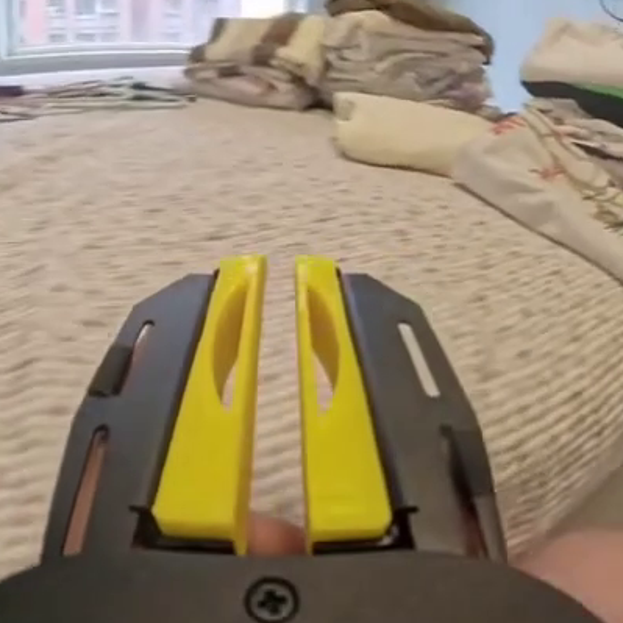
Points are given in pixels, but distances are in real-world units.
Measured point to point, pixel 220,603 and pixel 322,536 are 20 millimeters apart.
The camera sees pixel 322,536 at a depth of 66 millimeters.
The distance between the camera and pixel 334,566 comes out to 55 millimeters.
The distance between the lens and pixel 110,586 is 50 millimeters.
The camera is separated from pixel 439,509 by 68 millimeters.
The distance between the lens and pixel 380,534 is 66 millimeters.
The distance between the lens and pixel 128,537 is 61 millimeters.
